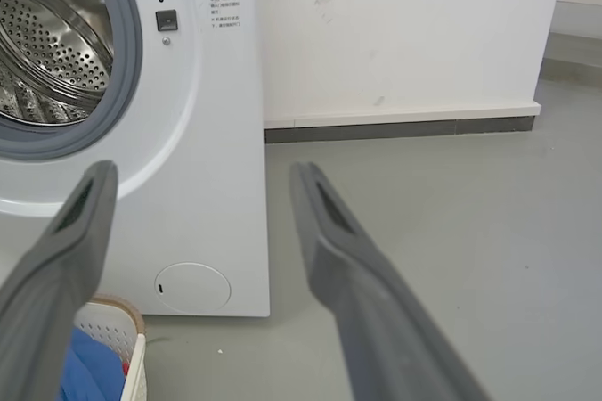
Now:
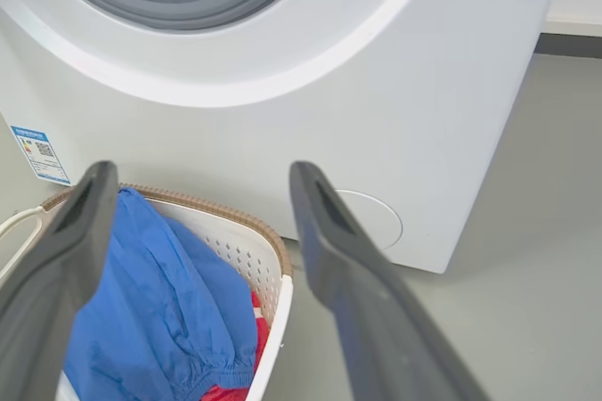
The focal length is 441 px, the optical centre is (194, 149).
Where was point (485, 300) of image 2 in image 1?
[306, 332]
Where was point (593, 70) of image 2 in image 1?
[367, 150]
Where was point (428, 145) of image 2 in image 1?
[228, 219]
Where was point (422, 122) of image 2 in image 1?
[219, 204]
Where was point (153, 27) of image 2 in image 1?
[20, 158]
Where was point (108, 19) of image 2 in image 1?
out of view
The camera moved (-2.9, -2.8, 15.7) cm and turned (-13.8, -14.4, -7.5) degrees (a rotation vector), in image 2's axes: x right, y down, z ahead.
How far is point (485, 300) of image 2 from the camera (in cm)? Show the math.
Match in image 1: (306, 332)
Lens distortion: too large to triangulate
Estimated depth ≈ 51.4 cm
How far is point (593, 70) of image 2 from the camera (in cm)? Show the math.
Match in image 1: (367, 150)
Lens distortion: too large to triangulate
Estimated depth ≈ 79.1 cm
